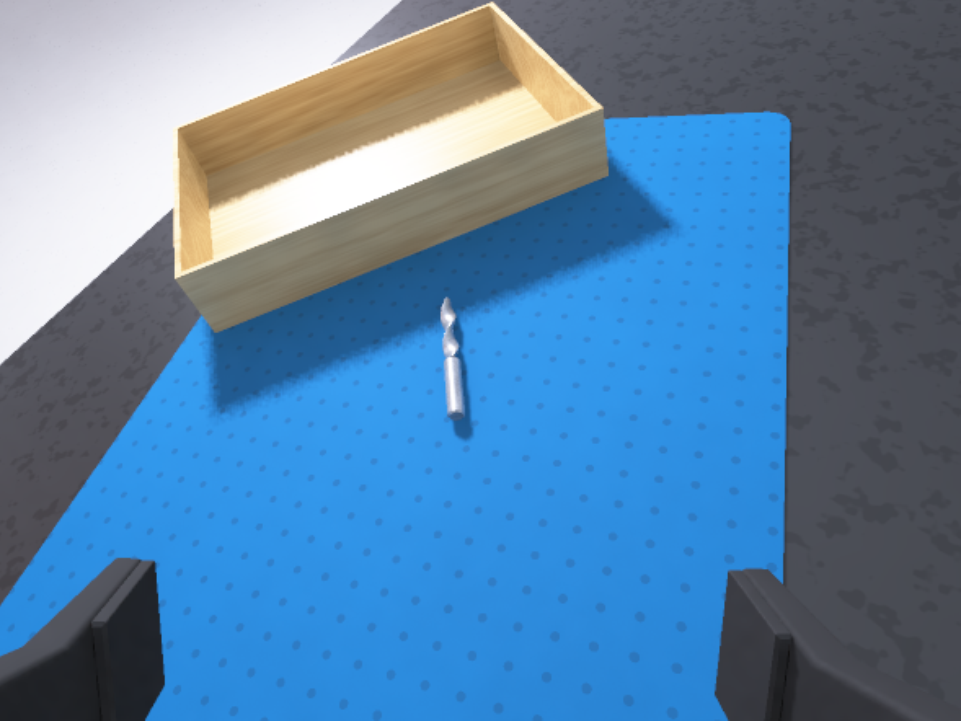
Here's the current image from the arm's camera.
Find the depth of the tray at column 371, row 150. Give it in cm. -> 48.5 cm
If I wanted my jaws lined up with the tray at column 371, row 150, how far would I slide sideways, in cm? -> left 5.3 cm
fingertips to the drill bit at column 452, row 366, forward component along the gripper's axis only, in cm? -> 21.7 cm
